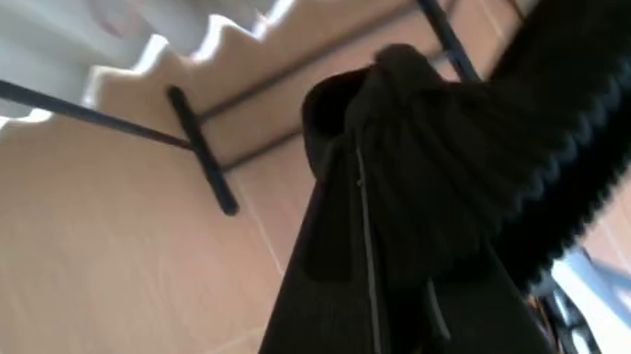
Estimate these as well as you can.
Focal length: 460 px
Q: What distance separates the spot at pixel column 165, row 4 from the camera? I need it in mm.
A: approx. 1066 millimeters
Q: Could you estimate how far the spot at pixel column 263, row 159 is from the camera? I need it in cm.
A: approx. 129.0 centimeters
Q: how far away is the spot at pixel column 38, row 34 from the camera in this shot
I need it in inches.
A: approx. 38.9 inches
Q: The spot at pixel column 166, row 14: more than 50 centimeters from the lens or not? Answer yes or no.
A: yes
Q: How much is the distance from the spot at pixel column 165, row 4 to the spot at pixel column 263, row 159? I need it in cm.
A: approx. 46.3 centimeters
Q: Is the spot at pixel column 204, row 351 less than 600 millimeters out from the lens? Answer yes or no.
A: no
